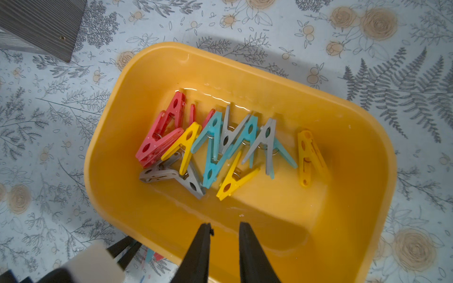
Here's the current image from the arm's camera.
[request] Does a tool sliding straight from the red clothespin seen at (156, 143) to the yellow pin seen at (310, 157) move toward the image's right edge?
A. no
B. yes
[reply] B
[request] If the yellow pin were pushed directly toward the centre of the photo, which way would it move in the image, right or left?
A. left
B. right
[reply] A
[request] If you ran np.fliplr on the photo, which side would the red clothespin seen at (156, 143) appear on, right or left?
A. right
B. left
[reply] A
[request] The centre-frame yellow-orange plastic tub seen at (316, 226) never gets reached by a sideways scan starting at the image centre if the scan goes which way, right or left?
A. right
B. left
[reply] B
